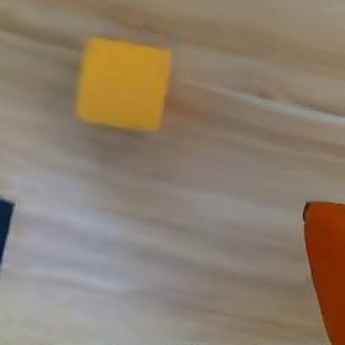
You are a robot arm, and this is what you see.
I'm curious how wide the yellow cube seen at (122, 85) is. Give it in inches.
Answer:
Approximately 1.6 inches.
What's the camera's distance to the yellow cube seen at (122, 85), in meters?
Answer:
Approximately 0.265 meters.
